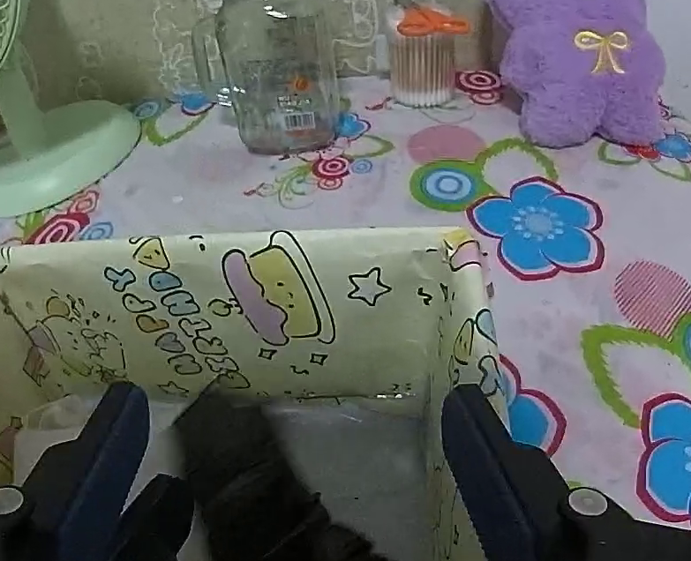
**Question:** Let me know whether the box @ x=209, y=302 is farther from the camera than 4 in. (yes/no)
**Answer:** Yes.

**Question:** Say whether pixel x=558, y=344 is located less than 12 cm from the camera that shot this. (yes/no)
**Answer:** No.

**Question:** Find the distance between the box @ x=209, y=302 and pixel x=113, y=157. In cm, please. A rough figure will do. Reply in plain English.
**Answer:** Taking depth into account, the box @ x=209, y=302 and pixel x=113, y=157 are 30 cm apart.

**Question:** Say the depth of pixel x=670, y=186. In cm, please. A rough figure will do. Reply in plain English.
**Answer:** The range from the camera to pixel x=670, y=186 is 33 cm.

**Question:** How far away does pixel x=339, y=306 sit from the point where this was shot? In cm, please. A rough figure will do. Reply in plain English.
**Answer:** In this image, the depth of pixel x=339, y=306 is roughly 18 cm.

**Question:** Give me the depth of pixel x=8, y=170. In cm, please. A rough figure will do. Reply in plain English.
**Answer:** In this image, the depth of pixel x=8, y=170 is roughly 40 cm.

